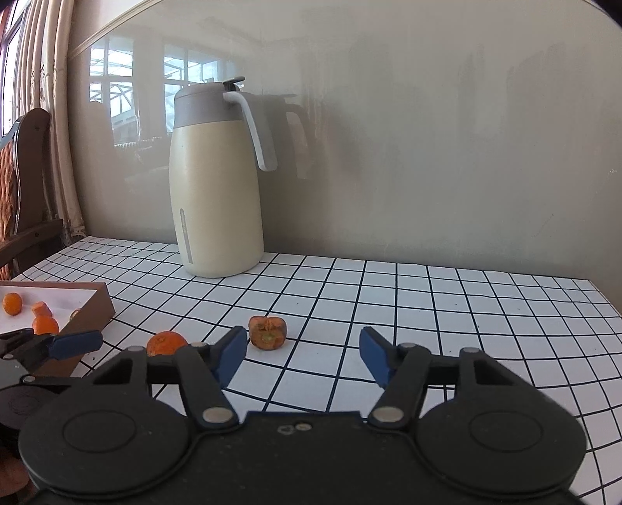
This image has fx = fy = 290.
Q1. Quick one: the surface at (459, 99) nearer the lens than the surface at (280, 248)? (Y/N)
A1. Y

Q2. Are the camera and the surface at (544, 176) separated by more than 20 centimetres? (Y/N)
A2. Y

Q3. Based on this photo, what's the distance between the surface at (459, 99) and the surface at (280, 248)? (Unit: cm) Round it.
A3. It comes to 38 centimetres.

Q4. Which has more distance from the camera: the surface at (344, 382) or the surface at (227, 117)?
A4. The surface at (227, 117).

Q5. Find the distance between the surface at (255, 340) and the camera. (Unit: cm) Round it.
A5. Estimated at 26 centimetres.

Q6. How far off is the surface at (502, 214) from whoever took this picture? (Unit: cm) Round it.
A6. Roughly 37 centimetres.

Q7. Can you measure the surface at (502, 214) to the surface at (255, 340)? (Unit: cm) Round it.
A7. About 40 centimetres.

